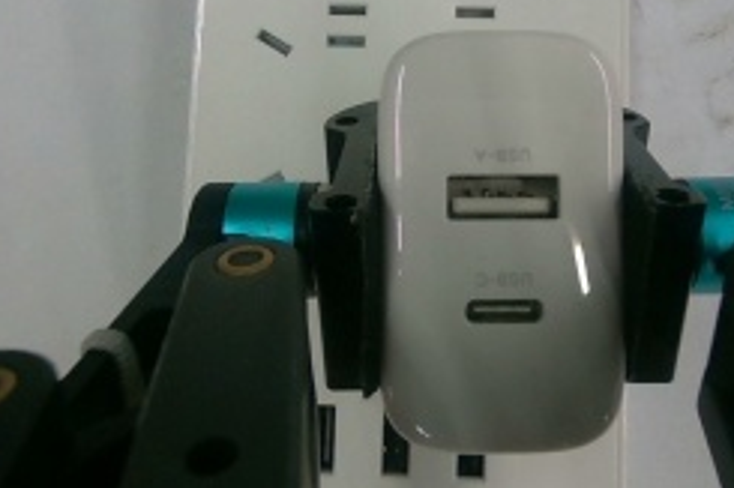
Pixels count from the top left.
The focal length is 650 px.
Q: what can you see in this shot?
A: a charger, a power strip and gripper fingers
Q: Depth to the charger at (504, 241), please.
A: Around 9.3 cm
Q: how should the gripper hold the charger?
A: gently, by its sides
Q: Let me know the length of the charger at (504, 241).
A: Around 6.0 cm
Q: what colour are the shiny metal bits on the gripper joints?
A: teal blue
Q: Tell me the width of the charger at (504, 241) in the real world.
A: Around 3.4 cm
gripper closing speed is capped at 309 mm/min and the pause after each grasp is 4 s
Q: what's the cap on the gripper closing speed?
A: the gripper closing speed is capped at 309 mm/min.
